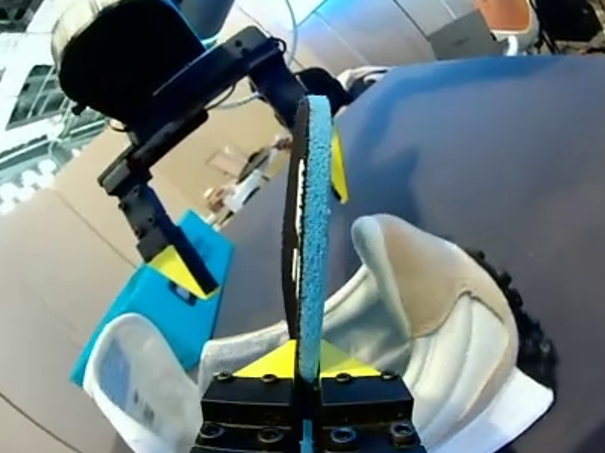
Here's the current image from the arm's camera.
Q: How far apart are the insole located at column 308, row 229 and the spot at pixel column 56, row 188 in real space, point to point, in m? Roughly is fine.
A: Approx. 2.7 metres.
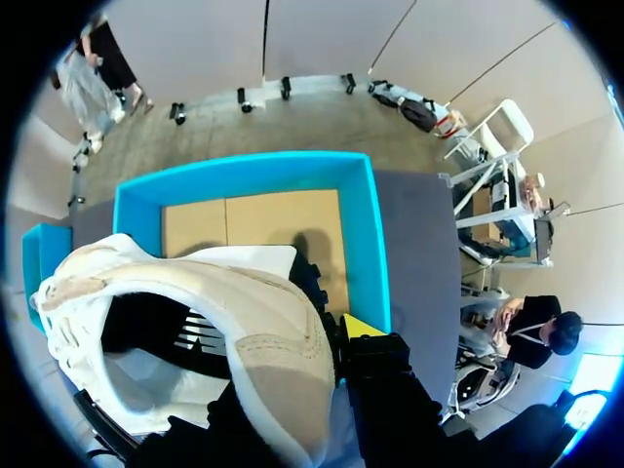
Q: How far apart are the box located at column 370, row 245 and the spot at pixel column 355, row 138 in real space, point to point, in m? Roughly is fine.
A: Approx. 1.2 metres.
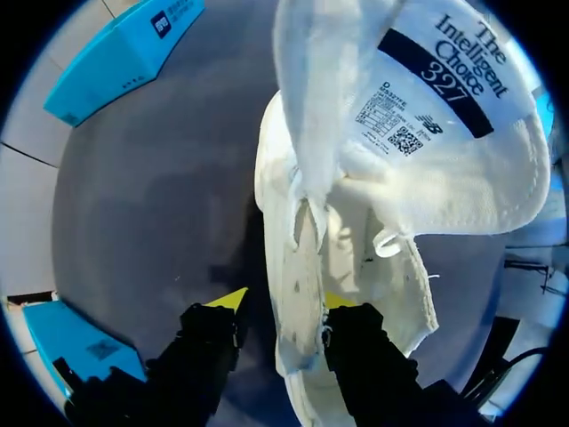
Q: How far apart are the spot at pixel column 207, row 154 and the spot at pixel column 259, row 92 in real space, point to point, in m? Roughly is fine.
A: Approx. 0.1 metres.
